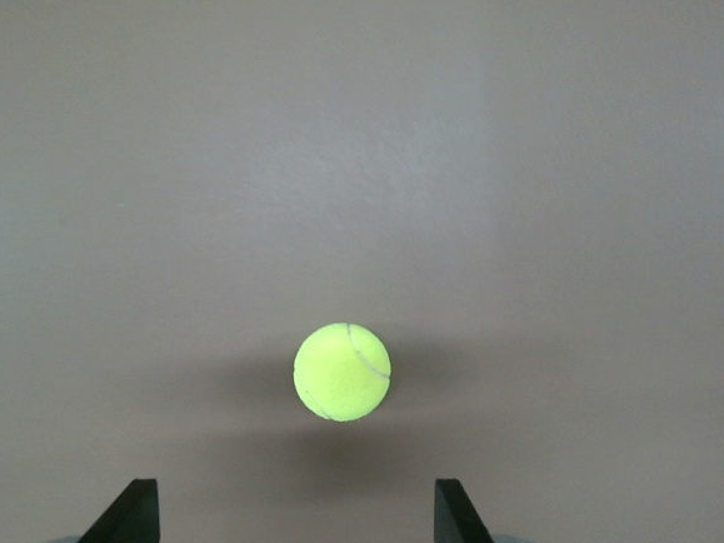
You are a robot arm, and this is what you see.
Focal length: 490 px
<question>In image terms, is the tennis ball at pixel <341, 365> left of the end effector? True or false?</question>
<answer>false</answer>
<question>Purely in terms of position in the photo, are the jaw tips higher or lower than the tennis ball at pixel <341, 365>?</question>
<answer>lower</answer>
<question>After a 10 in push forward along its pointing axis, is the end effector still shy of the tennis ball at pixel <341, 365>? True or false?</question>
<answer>false</answer>
